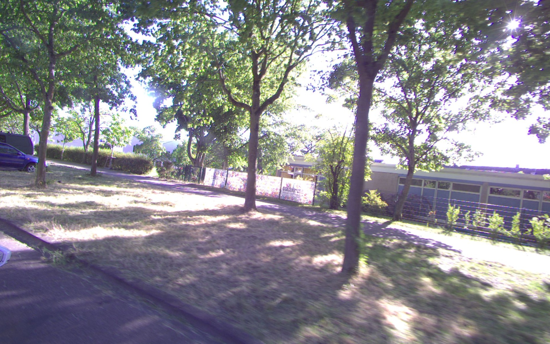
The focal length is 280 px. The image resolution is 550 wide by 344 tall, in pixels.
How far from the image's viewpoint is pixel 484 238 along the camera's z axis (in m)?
13.5

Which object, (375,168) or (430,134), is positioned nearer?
(430,134)

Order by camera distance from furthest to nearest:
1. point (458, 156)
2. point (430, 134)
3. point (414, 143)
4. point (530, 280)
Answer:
point (458, 156), point (414, 143), point (430, 134), point (530, 280)

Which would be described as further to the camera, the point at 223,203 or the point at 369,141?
the point at 223,203

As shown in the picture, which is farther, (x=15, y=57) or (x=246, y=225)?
(x=15, y=57)

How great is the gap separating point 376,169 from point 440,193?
462 cm

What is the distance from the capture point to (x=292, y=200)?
18.3 meters

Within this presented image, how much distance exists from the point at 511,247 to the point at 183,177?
24.2m

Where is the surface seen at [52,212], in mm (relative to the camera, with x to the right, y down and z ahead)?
(-5083, 710, 6417)

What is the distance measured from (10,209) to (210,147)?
18.8m

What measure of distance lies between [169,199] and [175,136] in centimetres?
2062

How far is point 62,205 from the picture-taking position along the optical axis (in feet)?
24.9

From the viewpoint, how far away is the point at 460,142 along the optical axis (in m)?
15.4

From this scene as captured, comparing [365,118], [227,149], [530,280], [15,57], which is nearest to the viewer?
[365,118]

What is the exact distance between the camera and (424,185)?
23.2 m

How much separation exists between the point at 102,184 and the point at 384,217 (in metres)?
15.3

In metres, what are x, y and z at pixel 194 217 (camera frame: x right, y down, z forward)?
(-2.42, 1.08, 8.40)

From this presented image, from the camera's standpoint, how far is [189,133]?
82.2 ft

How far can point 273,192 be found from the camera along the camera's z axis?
19.2m

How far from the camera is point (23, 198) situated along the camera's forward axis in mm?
7885

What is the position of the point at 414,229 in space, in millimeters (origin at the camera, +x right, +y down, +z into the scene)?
(6140, 2130, 12584)

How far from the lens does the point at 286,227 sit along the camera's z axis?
8.63 m

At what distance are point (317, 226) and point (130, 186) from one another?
33.9 feet
